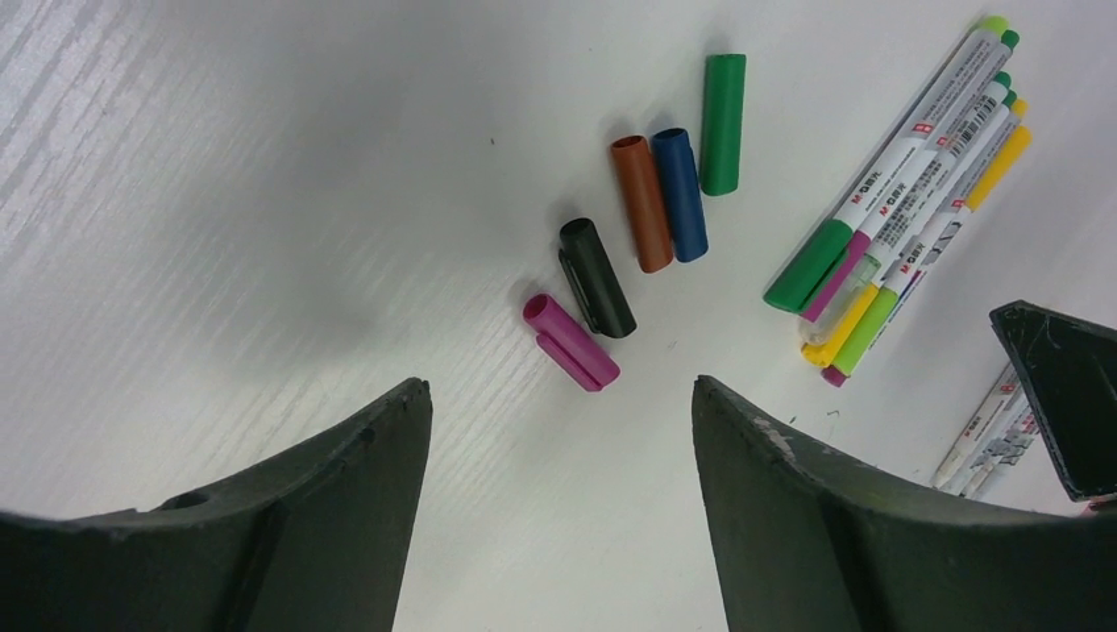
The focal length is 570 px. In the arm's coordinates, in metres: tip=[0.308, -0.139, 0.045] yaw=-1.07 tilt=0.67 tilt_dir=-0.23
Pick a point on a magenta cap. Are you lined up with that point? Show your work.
Magenta cap: at (564, 339)
Where the gripper would land if lowered vertically: (507, 338)
Offset right in the picture ≈ 0.015 m
Offset up in the picture ≈ 0.001 m
Picture right, in the arm's axes = (cos(yaw), sin(yaw)) = (cos(-1.07), sin(-1.07)) = (0.480, -0.877)
Picture up, in the arm's axes = (-sin(yaw), cos(yaw)) = (0.877, 0.480)
Move = offset right × picture right + offset up × picture up = 0.015 × (0.480, -0.877) + 0.001 × (0.877, 0.480) = (0.008, -0.013) m
New position = tip + move = (0.308, -0.139) + (0.008, -0.013) = (0.316, -0.152) m
Distance to move = √(0.008² + (-0.013)²) = 0.015 m
Lined up (within 0.02 m)? 0.015 < 0.02, so yes
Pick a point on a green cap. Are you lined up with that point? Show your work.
Green cap: at (995, 26)
Where the gripper would land if lowered vertically: (507, 338)
Offset right in the picture ≈ 0.204 m
Offset up in the picture ≈ 0.094 m
Picture right, in the arm's axes = (cos(yaw), sin(yaw)) = (cos(-1.07), sin(-1.07)) = (0.480, -0.877)
Picture up, in the arm's axes = (-sin(yaw), cos(yaw)) = (0.877, 0.480)
Move = offset right × picture right + offset up × picture up = 0.204 × (0.480, -0.877) + 0.094 × (0.877, 0.480) = (0.180, -0.134) m
New position = tip + move = (0.308, -0.139) + (0.180, -0.134) = (0.488, -0.273) m
Distance to move = √(0.180² + (-0.134)²) = 0.224 m
Lined up (within 0.02 m)? 0.224 ≥ 0.02, so no
